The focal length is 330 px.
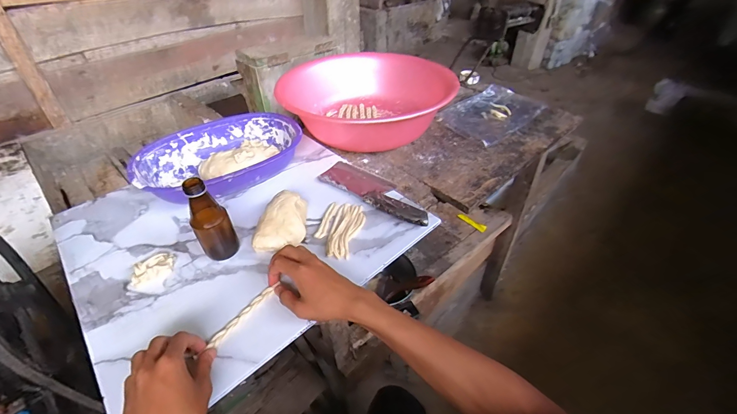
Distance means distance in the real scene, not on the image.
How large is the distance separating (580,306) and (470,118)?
1285 millimetres

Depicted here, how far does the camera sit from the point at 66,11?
1230mm

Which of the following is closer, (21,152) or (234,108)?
(21,152)

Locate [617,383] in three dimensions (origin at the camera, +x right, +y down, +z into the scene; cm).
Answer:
(120.9, 85.5, 160.5)

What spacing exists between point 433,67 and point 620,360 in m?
1.671

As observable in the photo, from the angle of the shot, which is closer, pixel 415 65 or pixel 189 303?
pixel 189 303

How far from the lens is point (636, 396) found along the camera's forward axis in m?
1.565

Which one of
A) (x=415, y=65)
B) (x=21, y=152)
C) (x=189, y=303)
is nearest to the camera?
(x=189, y=303)

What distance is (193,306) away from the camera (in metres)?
0.454

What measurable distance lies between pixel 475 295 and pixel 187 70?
1.714 m

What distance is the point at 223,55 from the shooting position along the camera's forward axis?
5.622 feet

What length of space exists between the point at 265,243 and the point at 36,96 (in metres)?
1.397

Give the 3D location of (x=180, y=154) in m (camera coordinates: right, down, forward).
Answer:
(-0.383, -0.107, 0.676)

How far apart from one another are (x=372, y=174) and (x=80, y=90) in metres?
1.419

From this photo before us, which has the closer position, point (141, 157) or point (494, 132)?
point (141, 157)

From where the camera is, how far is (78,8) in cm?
125.1

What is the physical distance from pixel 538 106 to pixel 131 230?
38.80 inches

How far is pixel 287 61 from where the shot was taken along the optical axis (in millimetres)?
1095

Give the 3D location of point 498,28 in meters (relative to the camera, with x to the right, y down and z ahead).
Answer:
(0.284, -0.389, 0.720)

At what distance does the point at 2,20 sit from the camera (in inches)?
43.74

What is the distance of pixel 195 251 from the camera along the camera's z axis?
0.525m

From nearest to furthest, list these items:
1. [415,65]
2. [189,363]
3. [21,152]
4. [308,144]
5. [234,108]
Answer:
[189,363] < [308,144] < [415,65] < [21,152] < [234,108]

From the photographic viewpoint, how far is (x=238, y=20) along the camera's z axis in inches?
68.66
